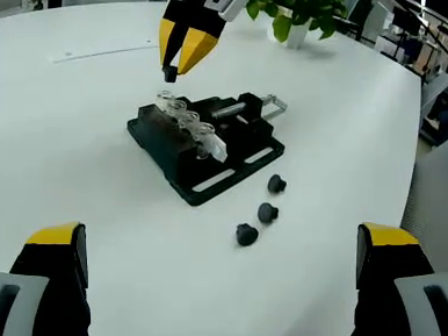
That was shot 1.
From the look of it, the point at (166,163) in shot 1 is 0.227 metres from the camera.
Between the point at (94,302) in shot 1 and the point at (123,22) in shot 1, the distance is 0.735 metres.
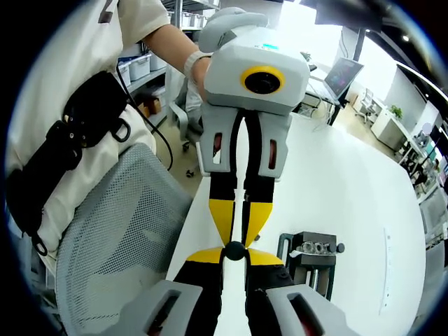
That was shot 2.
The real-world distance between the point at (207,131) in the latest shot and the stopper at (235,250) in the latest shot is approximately 0.105 metres.
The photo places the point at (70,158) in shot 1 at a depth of 0.222 metres.
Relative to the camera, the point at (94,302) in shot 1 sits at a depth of 0.138 metres.
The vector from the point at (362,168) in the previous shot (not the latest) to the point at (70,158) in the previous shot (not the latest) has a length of 0.379 metres.
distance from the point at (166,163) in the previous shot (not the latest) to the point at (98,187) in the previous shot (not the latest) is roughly 0.070 metres
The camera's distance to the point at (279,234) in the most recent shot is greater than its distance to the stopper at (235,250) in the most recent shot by 0.146 metres.
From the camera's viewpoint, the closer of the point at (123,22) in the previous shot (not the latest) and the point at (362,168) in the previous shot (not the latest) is the point at (362,168) in the previous shot (not the latest).
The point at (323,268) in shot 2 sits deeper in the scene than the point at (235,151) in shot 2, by 0.063 metres.
